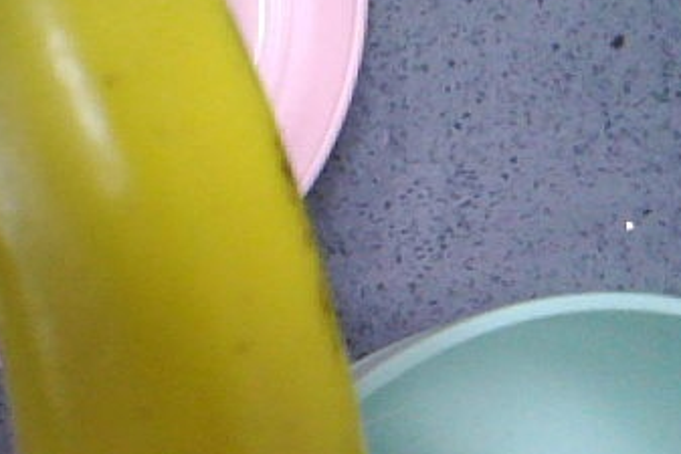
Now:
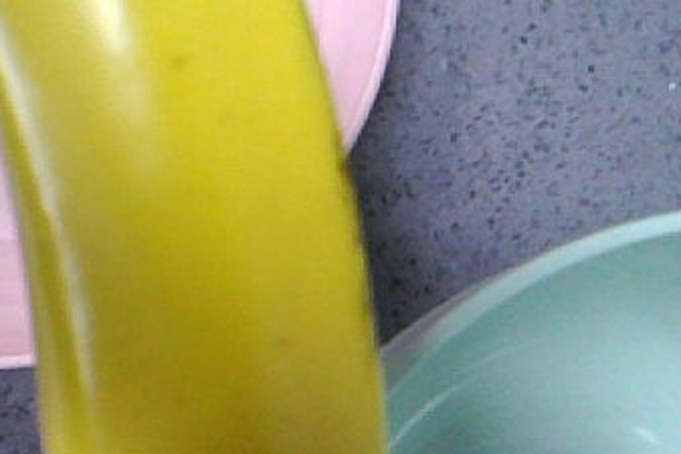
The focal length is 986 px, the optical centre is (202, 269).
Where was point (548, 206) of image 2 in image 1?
[464, 279]
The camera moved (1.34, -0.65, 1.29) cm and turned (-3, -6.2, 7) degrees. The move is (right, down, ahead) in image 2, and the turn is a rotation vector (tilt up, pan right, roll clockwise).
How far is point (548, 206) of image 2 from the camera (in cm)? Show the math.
Match in image 1: (464, 279)
Lens distortion: small
With the camera's turn undone = (464, 279) rotated by (3, 6.2, -7) degrees = (578, 187)
Shift in x = 578 - 548 = 30 px
Pixels from centre = 578 - 202 = 376 px
Depth = (focal length * move right - pixels from centre * move ahead) / shift = (986 * 1.34 - 376 * 1.29) / 30 = (1321.24 - 485.04) / 30 = 836.2 / 30 = 27.9 cm
